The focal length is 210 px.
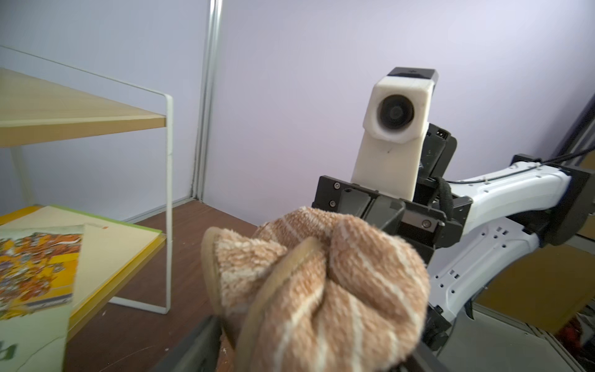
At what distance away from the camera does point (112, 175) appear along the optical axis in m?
0.53

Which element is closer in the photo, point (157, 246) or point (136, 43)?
point (157, 246)

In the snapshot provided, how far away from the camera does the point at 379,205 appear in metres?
0.14

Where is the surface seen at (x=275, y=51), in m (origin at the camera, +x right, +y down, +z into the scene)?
(-0.067, -0.400, 0.663)

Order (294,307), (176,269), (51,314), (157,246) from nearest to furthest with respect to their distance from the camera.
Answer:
(294,307), (51,314), (157,246), (176,269)

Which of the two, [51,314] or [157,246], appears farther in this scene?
[157,246]

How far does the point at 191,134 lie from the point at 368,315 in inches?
32.10

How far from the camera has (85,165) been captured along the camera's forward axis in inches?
18.51

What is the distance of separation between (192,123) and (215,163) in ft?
0.52

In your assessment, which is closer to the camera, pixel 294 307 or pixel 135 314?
pixel 294 307

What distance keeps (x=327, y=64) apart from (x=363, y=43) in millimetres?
108

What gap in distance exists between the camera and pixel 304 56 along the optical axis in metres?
0.64

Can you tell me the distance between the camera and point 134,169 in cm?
58.3

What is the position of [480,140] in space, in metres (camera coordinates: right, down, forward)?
(0.492, -0.113, 0.553)

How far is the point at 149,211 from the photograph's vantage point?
0.66 m

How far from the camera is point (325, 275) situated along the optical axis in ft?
0.23

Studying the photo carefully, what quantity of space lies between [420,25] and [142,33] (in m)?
0.69

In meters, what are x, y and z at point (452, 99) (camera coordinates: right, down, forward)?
(0.417, -0.215, 0.552)

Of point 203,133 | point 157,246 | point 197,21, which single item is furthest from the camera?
point 203,133

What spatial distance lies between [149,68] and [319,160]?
20.61 inches

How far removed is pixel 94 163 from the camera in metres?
0.48

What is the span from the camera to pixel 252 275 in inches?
2.96

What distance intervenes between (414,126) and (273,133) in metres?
0.62
